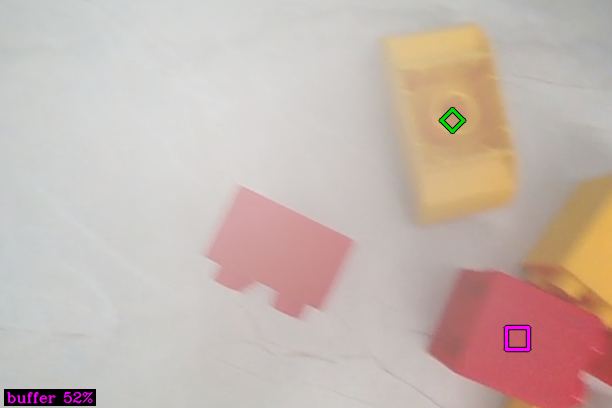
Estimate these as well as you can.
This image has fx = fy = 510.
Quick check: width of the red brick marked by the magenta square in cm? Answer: 3.2 centimetres
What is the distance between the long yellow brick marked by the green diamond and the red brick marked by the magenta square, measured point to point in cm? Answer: 7.0 centimetres
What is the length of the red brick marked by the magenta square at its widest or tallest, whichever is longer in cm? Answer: 4.8 centimetres
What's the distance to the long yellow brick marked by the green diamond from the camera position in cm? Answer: 16.1 centimetres
